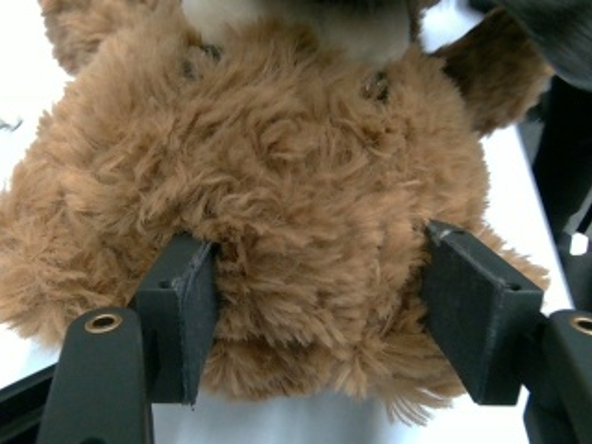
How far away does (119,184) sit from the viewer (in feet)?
0.287

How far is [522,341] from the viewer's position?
70 mm

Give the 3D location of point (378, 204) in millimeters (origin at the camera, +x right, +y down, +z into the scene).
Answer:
(18, -4, 88)

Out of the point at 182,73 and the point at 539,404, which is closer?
the point at 539,404

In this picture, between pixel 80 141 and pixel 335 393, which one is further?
pixel 335 393

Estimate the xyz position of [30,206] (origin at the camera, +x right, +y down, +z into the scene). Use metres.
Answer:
(-0.065, -0.004, 0.095)

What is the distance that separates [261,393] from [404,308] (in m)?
0.040

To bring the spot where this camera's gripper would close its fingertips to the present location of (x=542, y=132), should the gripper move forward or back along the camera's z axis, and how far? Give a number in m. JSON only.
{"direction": "forward", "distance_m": 0.296}

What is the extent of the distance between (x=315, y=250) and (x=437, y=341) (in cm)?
3.4

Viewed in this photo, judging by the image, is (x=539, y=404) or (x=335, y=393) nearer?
(x=539, y=404)

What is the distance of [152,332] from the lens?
2.63 inches

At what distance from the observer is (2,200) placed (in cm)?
9.8

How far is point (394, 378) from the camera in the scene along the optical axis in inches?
3.78

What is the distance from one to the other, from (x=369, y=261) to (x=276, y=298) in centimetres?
2.1

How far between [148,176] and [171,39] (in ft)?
0.113

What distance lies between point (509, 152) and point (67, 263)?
0.232 meters

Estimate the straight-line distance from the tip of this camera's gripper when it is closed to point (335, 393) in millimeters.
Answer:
71

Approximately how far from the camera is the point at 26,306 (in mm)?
93

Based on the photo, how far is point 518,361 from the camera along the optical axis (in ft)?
0.233

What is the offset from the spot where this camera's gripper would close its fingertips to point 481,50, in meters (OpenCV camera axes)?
(0.051, -0.059, 0.012)

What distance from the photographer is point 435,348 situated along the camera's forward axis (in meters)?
0.093

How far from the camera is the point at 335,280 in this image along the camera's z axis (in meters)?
0.085

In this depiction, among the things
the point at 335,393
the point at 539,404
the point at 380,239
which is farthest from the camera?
the point at 335,393

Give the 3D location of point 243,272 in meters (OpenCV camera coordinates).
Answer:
(-0.011, 0.011, 0.086)

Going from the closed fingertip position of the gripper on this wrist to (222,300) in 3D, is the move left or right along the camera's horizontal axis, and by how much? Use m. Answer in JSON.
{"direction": "left", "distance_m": 0.023}

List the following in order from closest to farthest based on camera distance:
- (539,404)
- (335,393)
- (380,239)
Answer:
(539,404) < (380,239) < (335,393)

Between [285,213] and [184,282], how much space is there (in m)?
0.026
